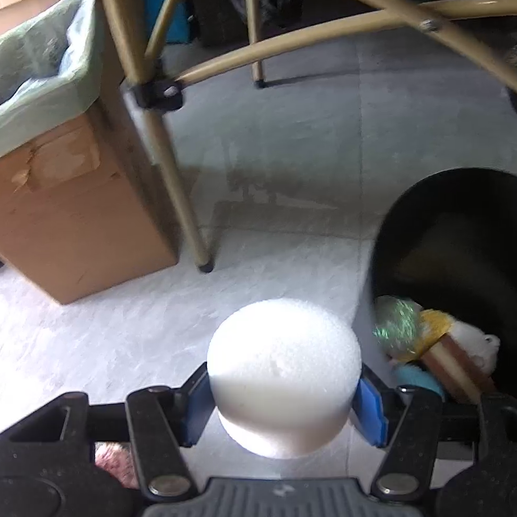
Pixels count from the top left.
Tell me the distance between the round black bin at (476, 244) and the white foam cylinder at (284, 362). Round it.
30 cm.

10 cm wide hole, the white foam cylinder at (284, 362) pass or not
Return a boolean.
True

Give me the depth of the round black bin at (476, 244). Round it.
36 cm.

